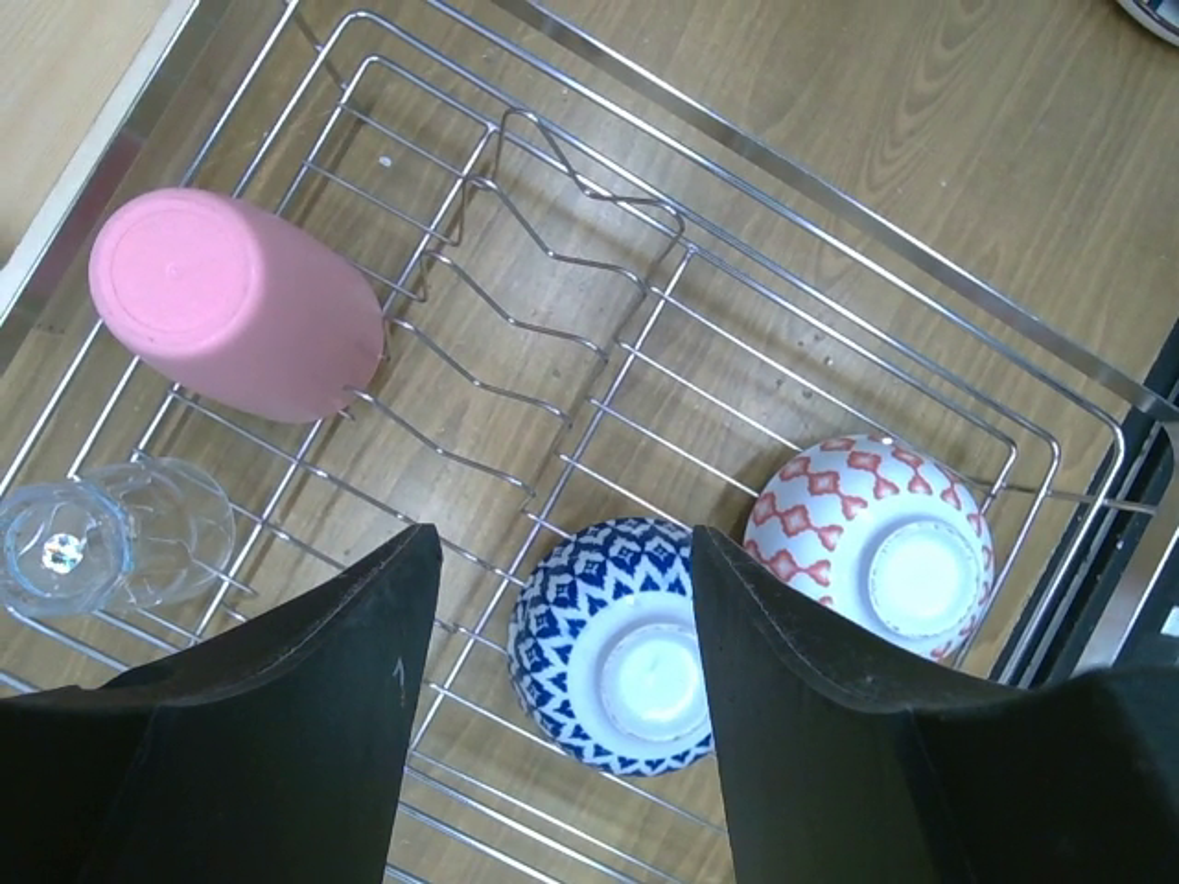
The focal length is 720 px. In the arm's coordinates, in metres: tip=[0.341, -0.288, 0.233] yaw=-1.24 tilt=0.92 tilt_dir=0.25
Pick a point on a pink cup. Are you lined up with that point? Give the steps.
Pink cup: at (214, 290)
Going straight down, the gripper lands at: (539, 507)
Gap right in the image ≈ -0.101 m
Gap up in the image ≈ 0.070 m
Image right, in the arm's axes = (cos(yaw), sin(yaw)) = (cos(-1.24), sin(-1.24)) = (0.325, -0.946)
Image up, in the arm's axes = (-sin(yaw), cos(yaw)) = (0.946, 0.325)
Move = gap right × image right + gap up × image up = -0.101 × (0.325, -0.946) + 0.070 × (0.946, 0.325) = (0.033, 0.118) m
Target = tip + move = (0.341, -0.288) + (0.033, 0.118) = (0.374, -0.170) m
Distance to move = √(0.033² + 0.118²) = 0.123 m
Lined up (within 0.02 m)? 0.123 ≥ 0.02, so no
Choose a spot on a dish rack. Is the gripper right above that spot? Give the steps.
Dish rack: at (636, 308)
Going straight down, the gripper lands at: (539, 507)
Gap right in the image ≈ 0.049 m
Gap up in the image ≈ 0.099 m
Image right, in the arm's axes = (cos(yaw), sin(yaw)) = (cos(-1.24), sin(-1.24)) = (0.325, -0.946)
Image up, in the arm's axes = (-sin(yaw), cos(yaw)) = (0.946, 0.325)
Move = gap right × image right + gap up × image up = 0.049 × (0.325, -0.946) + 0.099 × (0.946, 0.325) = (0.110, -0.014) m
Target = tip + move = (0.341, -0.288) + (0.110, -0.014) = (0.451, -0.302) m
Distance to move = √(0.110² + (-0.014)²) = 0.111 m
Lined up (within 0.02 m)? 0.111 ≥ 0.02, so no
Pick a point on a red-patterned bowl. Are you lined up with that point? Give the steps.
Red-patterned bowl: at (861, 523)
Going straight down, the gripper lands at: (539, 507)
Gap right in the image ≈ 0.132 m
Gap up in the image ≈ -0.006 m
Image right, in the arm's axes = (cos(yaw), sin(yaw)) = (cos(-1.24), sin(-1.24)) = (0.325, -0.946)
Image up, in the arm's axes = (-sin(yaw), cos(yaw)) = (0.946, 0.325)
Move = gap right × image right + gap up × image up = 0.132 × (0.325, -0.946) + (-0.006) × (0.946, 0.325) = (0.037, -0.127) m
Target = tip + move = (0.341, -0.288) + (0.037, -0.127) = (0.378, -0.415) m
Distance to move = √(0.037² + (-0.127)²) = 0.132 m
Lined up (within 0.02 m)? 0.132 ≥ 0.02, so no
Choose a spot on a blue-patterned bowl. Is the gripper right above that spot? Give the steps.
Blue-patterned bowl: at (603, 654)
Going straight down, the gripper lands at: (539, 507)
Gap right in the image ≈ 0.024 m
Gap up in the image ≈ -0.057 m
Image right, in the arm's axes = (cos(yaw), sin(yaw)) = (cos(-1.24), sin(-1.24)) = (0.325, -0.946)
Image up, in the arm's axes = (-sin(yaw), cos(yaw)) = (0.946, 0.325)
Move = gap right × image right + gap up × image up = 0.024 × (0.325, -0.946) + (-0.057) × (0.946, 0.325) = (-0.046, -0.041) m
Target = tip + move = (0.341, -0.288) + (-0.046, -0.041) = (0.295, -0.329) m
Distance to move = √((-0.046)² + (-0.041)²) = 0.062 m
Lined up (within 0.02 m)? 0.062 ≥ 0.02, so no
